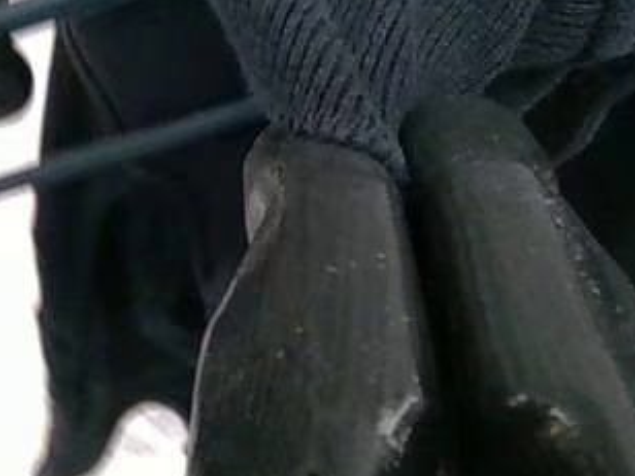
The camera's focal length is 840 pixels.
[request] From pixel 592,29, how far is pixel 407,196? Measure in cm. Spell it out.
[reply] Four centimetres
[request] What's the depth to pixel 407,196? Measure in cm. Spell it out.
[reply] Eight centimetres
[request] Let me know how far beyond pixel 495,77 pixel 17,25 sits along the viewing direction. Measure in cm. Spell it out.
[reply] Four centimetres
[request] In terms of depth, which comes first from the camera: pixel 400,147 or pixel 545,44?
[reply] Pixel 400,147
